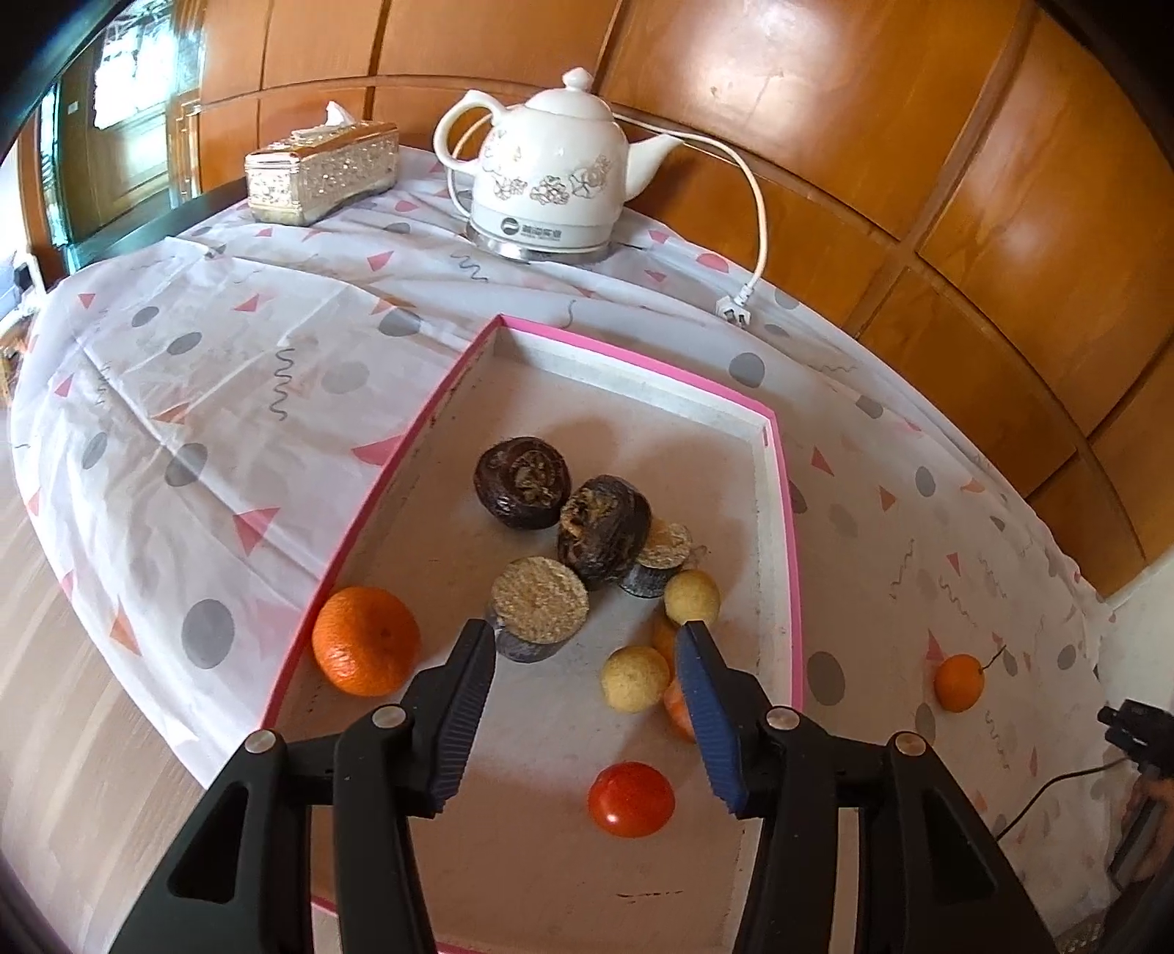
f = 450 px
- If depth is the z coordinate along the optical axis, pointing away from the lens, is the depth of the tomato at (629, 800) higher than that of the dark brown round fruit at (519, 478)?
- no
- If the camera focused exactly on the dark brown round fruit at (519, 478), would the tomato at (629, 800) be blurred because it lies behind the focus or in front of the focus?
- in front of the focus
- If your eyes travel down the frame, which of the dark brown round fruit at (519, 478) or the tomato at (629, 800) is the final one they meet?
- the tomato
